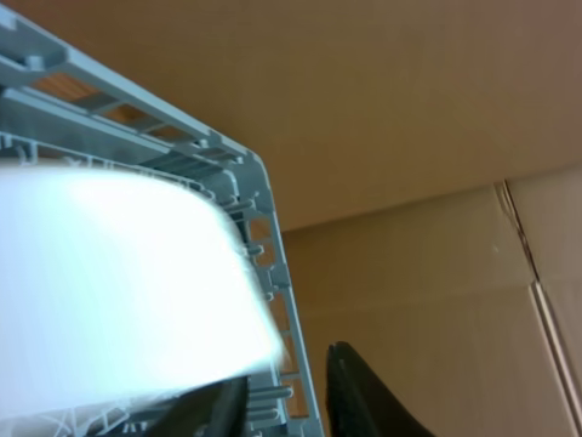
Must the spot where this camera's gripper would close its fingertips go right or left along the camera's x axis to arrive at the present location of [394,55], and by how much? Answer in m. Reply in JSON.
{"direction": "right", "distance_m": 0.104}

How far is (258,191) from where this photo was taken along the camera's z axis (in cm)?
45.8

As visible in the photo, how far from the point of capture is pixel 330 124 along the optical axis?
48.0 centimetres

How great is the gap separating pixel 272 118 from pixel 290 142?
5.8 centimetres

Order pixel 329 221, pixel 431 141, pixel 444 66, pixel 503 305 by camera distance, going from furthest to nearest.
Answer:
pixel 329 221 > pixel 503 305 > pixel 431 141 > pixel 444 66

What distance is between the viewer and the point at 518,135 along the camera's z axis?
1.840 ft

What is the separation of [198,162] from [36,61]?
21.6 cm

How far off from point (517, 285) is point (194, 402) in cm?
70.9

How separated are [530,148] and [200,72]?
50.9 centimetres

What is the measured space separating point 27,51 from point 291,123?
311 millimetres

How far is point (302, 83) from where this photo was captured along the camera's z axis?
15.97 inches

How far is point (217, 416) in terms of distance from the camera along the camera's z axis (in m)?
0.064

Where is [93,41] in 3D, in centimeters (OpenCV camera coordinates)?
(-16.3, -14.6, 32.0)

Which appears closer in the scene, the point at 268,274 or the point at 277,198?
the point at 268,274

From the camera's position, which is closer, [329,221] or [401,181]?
[401,181]

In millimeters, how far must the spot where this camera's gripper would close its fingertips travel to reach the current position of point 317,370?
663

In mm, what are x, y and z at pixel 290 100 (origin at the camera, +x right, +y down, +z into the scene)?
(-1, -129, 429)

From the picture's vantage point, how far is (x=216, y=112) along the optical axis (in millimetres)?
425

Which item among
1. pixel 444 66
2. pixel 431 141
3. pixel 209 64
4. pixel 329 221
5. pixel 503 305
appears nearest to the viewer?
pixel 209 64

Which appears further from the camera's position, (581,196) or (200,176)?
(581,196)

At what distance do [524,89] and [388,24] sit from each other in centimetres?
22.1

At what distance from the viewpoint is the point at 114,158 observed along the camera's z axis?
323mm

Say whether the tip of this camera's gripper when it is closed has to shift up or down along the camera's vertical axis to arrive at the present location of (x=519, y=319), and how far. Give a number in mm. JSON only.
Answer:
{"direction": "down", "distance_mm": 129}

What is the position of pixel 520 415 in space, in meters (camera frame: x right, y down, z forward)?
(0.347, 0.298, 0.595)

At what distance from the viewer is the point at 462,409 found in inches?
24.53

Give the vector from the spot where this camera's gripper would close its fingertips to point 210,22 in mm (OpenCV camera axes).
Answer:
(-66, -197, 229)

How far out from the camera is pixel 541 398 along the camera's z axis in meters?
0.593
